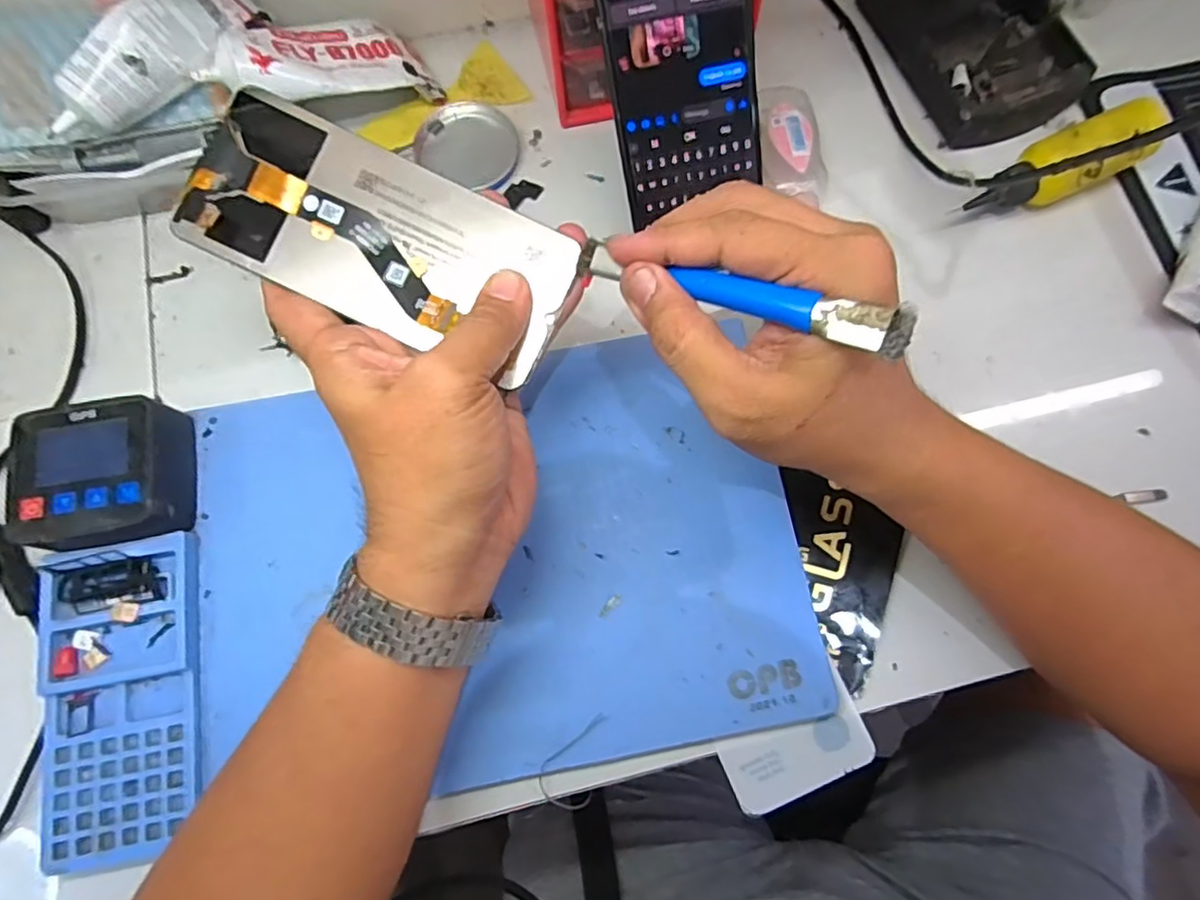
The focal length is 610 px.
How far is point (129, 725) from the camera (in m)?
0.28
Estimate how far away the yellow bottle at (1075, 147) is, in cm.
36.8
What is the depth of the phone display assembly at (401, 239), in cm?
25.4
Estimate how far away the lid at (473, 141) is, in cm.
38.5
